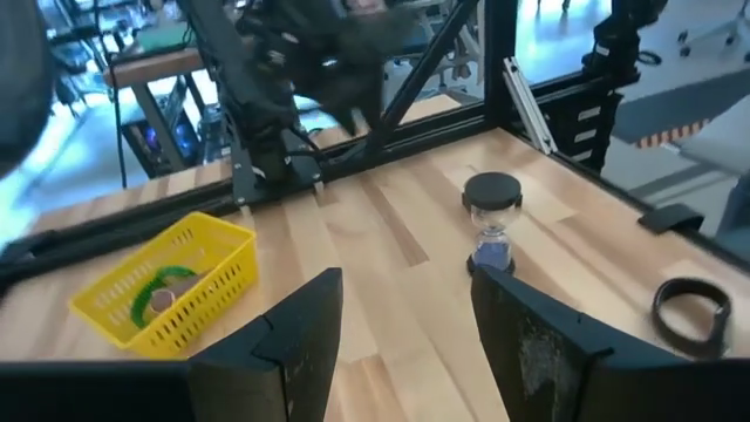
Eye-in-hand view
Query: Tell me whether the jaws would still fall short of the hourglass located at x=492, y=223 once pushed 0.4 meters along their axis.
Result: no
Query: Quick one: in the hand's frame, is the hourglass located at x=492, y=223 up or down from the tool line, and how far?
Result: down: 6.5 centimeters
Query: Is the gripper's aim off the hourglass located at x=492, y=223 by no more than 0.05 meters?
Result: no
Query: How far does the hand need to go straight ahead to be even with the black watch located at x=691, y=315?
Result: around 16.4 centimeters
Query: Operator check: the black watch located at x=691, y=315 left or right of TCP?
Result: right
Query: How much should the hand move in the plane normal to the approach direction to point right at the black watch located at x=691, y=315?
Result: right: 24.6 centimeters, down: 12.7 centimeters
